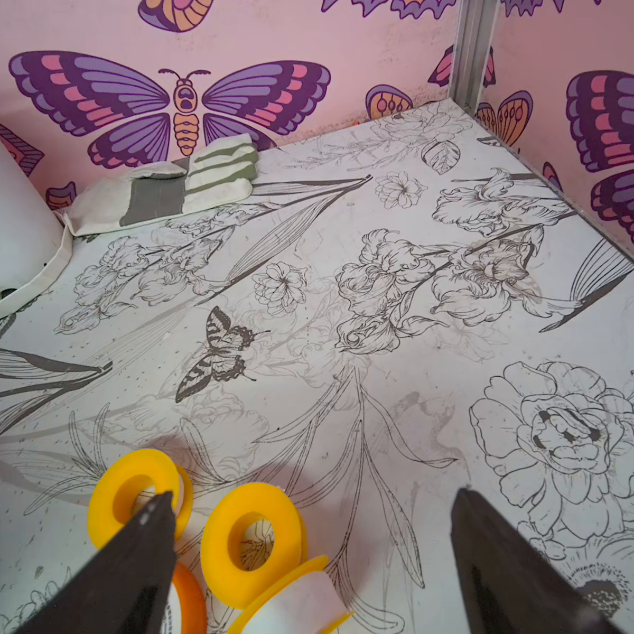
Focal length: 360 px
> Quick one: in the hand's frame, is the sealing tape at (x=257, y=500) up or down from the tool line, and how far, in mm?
down: 103 mm
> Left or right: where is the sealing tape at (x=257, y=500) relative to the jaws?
left
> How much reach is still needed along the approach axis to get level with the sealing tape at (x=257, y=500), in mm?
approx. 82 mm
